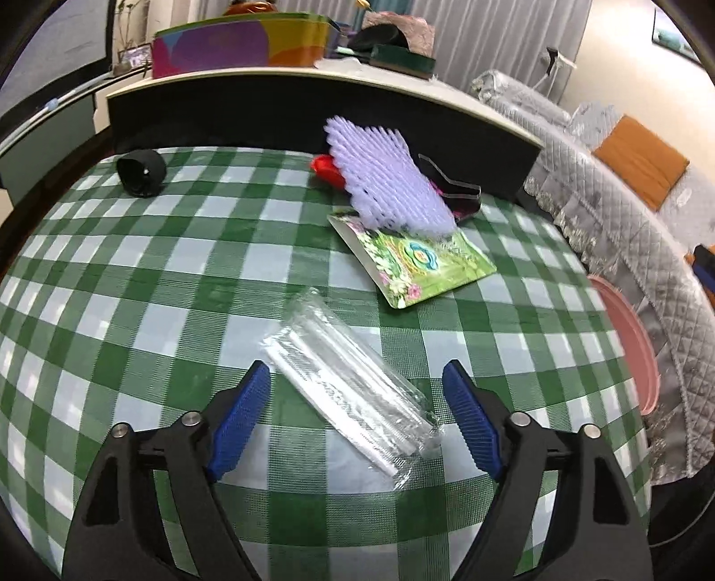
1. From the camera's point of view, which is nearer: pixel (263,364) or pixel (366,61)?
Pixel (263,364).
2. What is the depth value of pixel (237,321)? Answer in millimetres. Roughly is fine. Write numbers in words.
One hundred forty-three millimetres.
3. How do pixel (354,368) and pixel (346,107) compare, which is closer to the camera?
Pixel (354,368).
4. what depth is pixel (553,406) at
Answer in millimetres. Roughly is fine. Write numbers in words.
One hundred forty-three millimetres.
